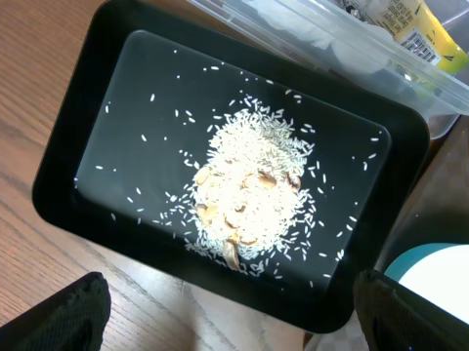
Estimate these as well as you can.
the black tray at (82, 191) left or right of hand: left
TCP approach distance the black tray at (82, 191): 0.182 m
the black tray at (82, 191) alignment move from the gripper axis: left by 0.133 m / down by 0.067 m
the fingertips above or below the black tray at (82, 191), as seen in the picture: below
